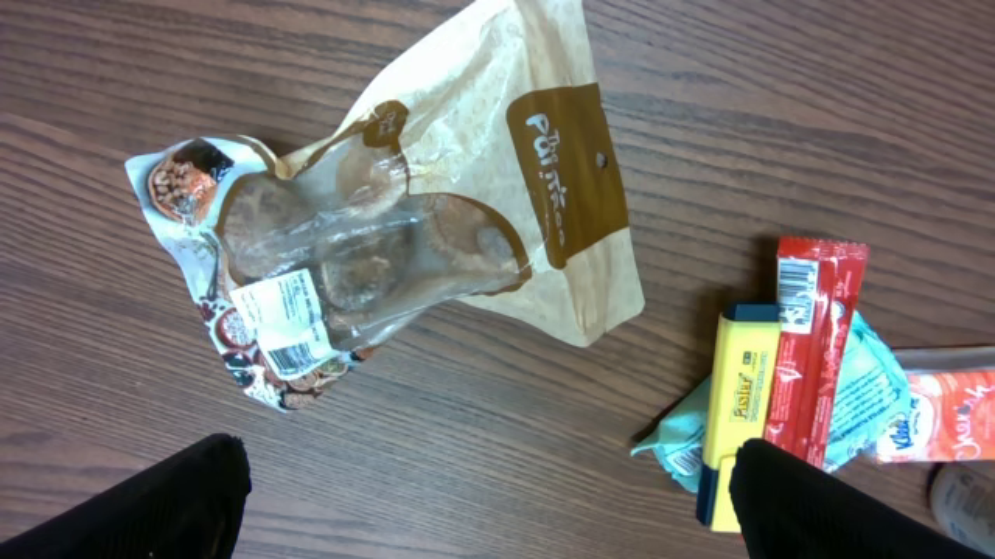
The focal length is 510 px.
(1) If we keep only the pixel columns to the right of the red sachet at (x=809, y=342)'s center, is the brown paper pouch's center kept?
Solution: no
(2) Which direction, left or right from the camera's perspective, does the red sachet at (x=809, y=342) travel if someone pushes it directly away from the brown paper pouch?
Solution: right
